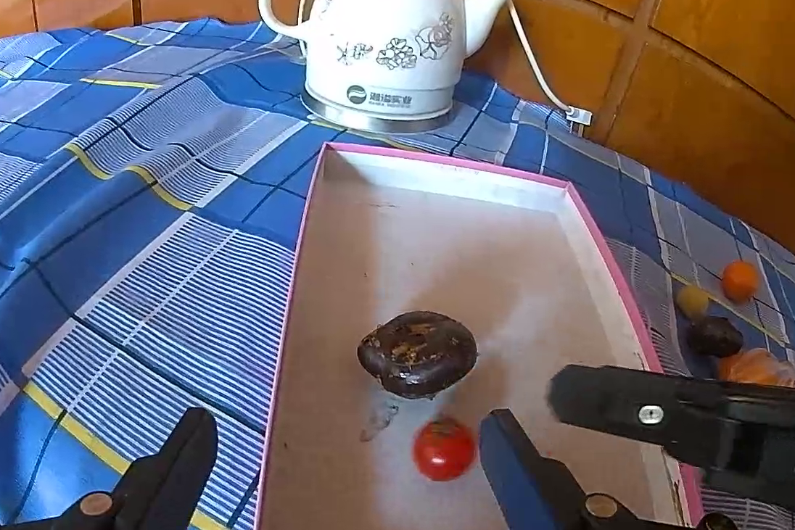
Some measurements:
<question>I'd like to know the width of the dark brown fruit at (416, 353). Use inches. Leave out the unit.</question>
<answer>1.7</answer>
<question>The small red tomato is how far from the camera (inches)? Leave out the unit.</question>
<answer>6.1</answer>
<question>What is the distance between the camera and the dark brown fruit at (416, 353) (inches)? Leave out the unit.</question>
<answer>7.1</answer>
